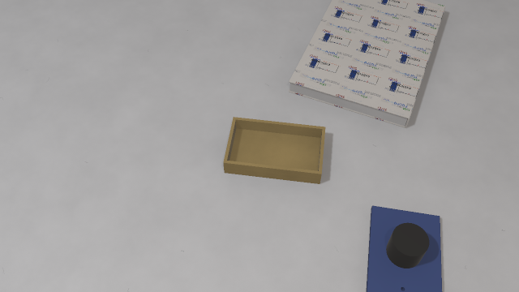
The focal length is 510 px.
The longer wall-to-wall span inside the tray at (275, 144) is 11.1 cm.
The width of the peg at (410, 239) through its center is 3.9 cm.
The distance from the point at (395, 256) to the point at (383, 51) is 31.9 cm.
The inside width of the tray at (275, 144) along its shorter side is 6.4 cm.
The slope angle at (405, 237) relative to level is 0 deg.
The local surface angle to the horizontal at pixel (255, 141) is 0 deg.
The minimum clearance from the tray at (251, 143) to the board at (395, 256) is 6.8 cm.
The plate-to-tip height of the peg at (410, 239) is 3.1 cm.
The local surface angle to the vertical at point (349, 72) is 90 deg.
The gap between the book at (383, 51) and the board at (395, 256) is 13.0 cm.
